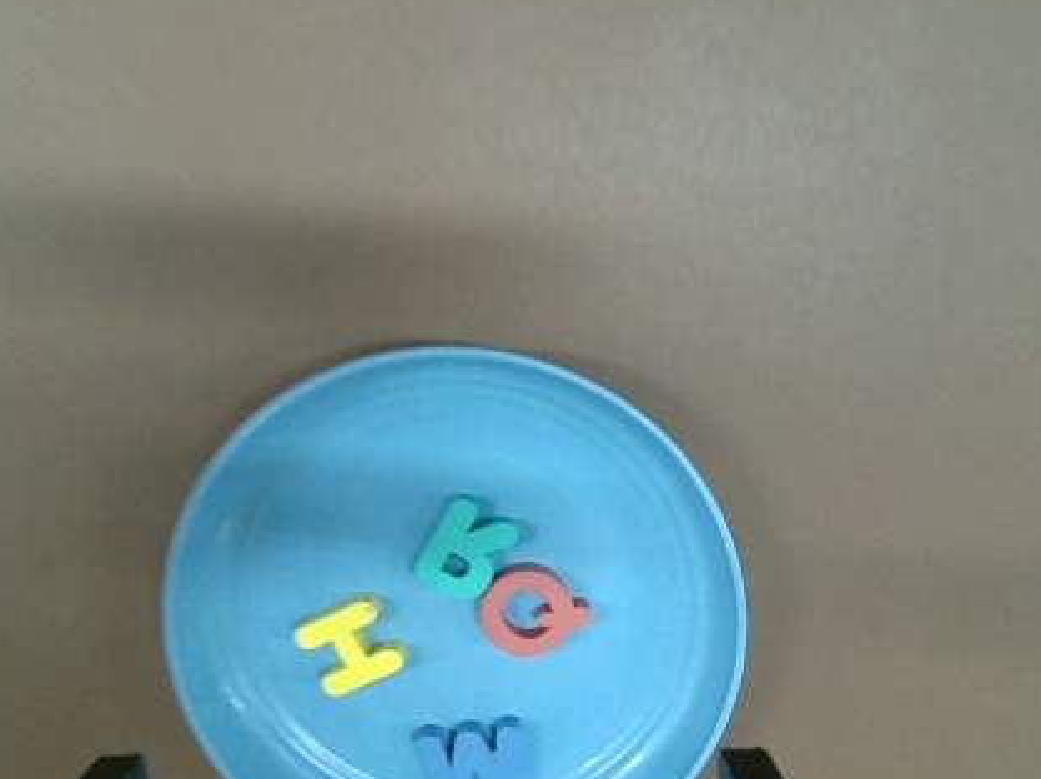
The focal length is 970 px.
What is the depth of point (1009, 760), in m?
0.35
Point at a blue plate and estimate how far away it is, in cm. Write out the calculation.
Position in the image: (525, 717)
Edge pixels: (166, 617), (745, 617)
Size in pixels = 745 - 166 = 579 px
Actual size: about 19.5 cm
Distance = focal length * actual size / size in pixels = 970 * 19.5 / 579 = 32.7 cm
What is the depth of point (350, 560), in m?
0.34
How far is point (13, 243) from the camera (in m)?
0.33
